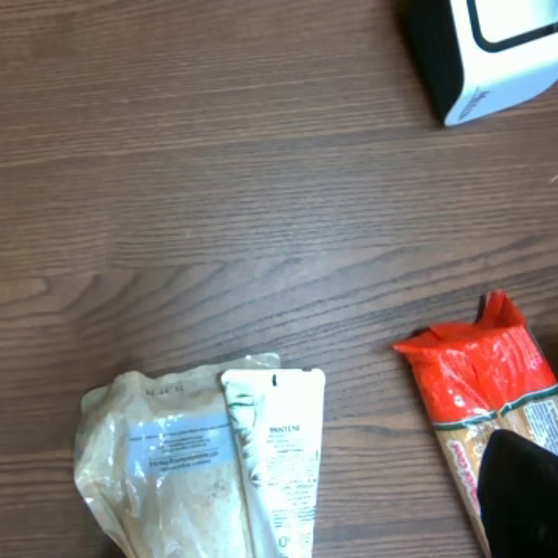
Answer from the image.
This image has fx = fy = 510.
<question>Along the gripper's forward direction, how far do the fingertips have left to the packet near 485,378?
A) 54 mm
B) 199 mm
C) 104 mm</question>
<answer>B</answer>
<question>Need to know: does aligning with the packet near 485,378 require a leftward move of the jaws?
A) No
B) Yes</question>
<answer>A</answer>
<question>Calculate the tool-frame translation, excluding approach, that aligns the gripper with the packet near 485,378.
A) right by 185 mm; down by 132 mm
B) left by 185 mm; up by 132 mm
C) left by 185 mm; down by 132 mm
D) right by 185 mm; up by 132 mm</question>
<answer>A</answer>
